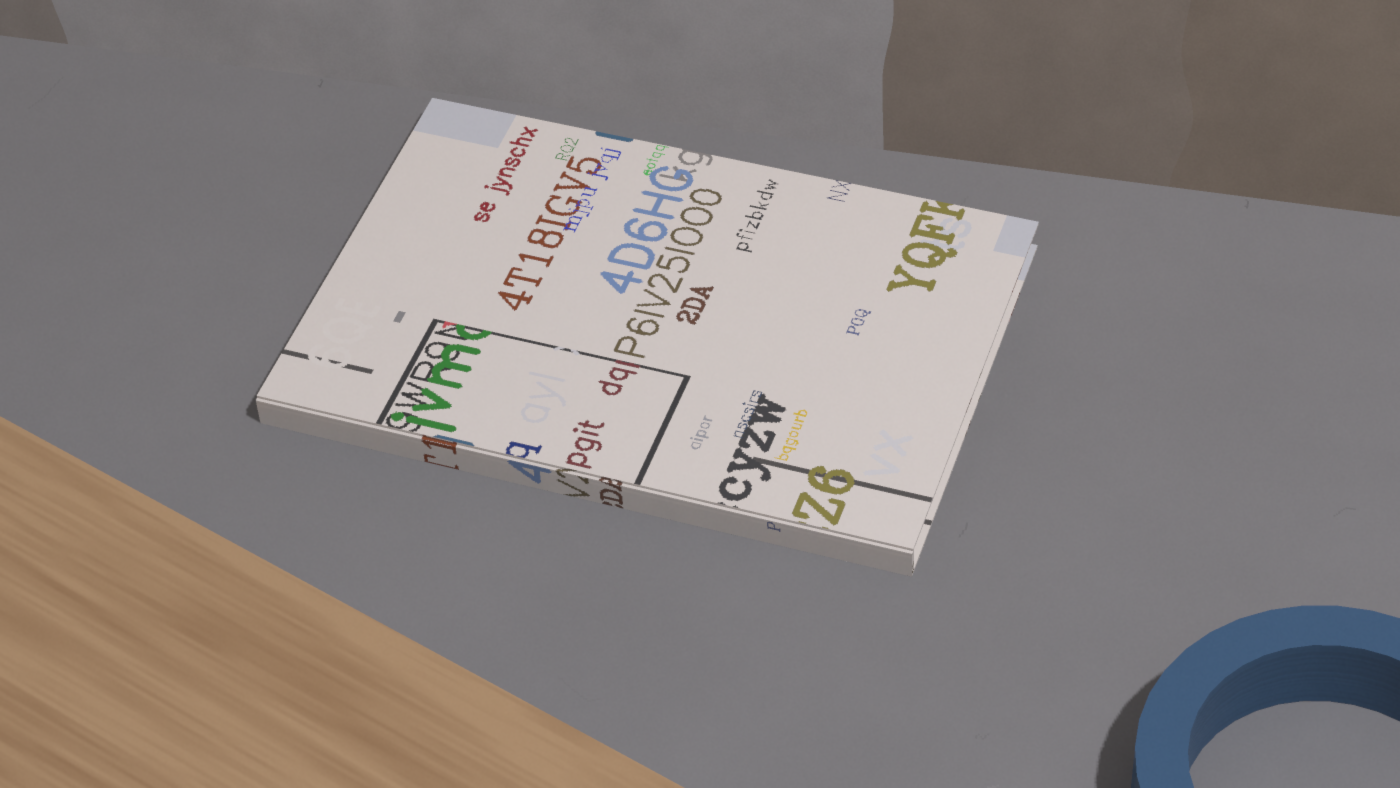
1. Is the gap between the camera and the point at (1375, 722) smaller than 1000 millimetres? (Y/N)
Y
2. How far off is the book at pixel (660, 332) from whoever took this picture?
926 millimetres
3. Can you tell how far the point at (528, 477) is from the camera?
899 millimetres
